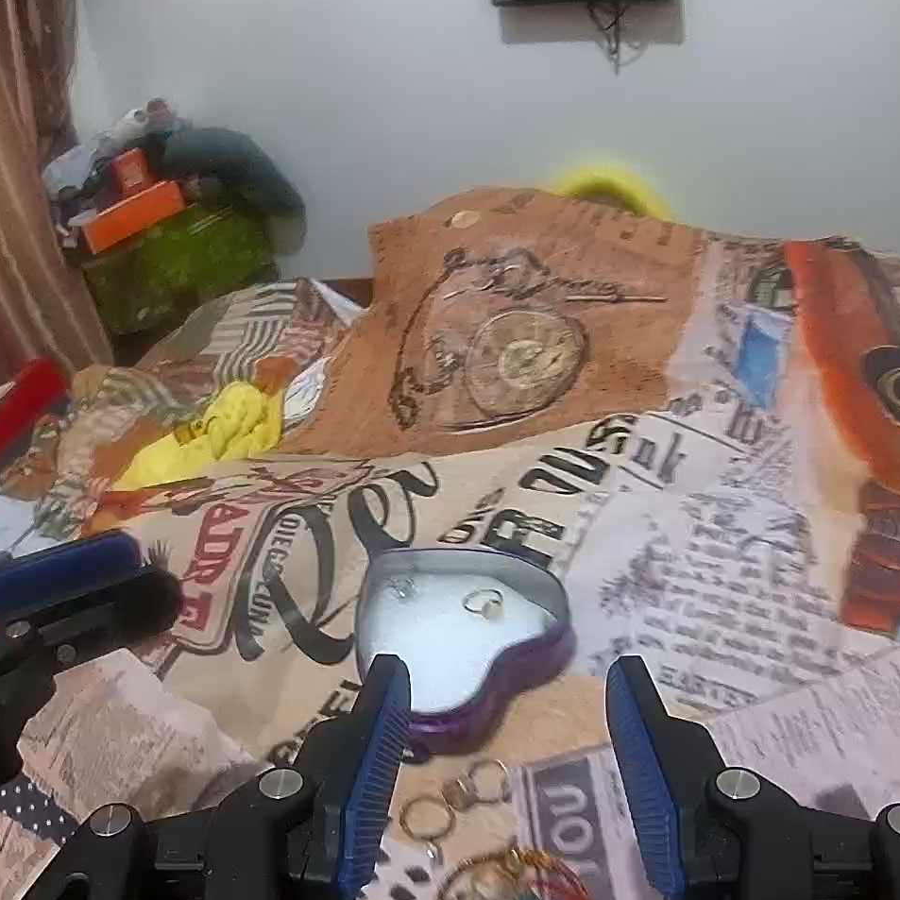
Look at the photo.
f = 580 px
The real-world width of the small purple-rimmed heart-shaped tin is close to 10 centimetres.
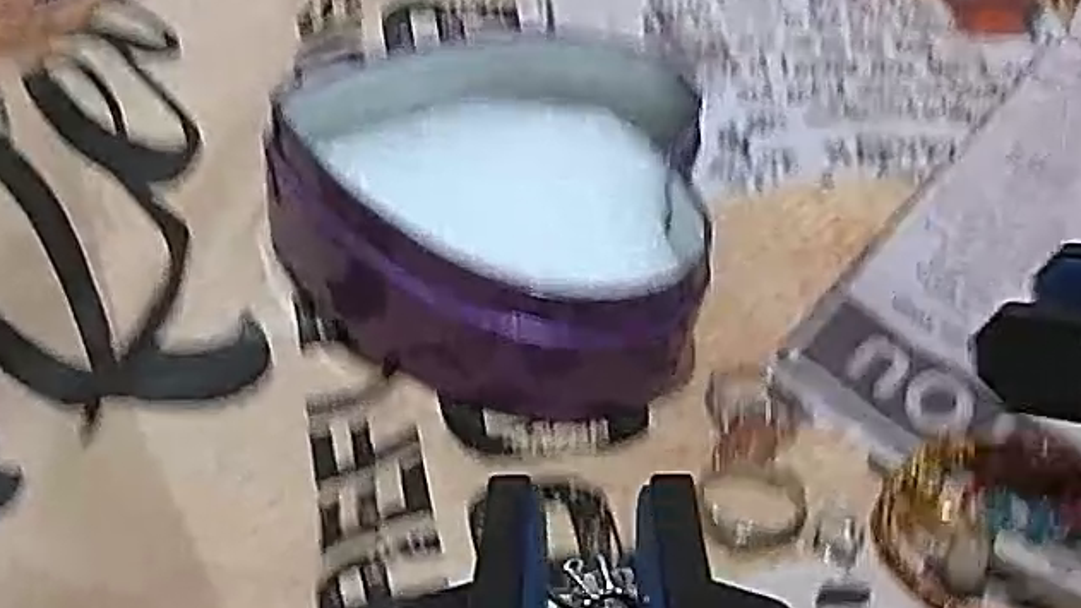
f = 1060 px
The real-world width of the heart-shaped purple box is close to 9 centimetres.
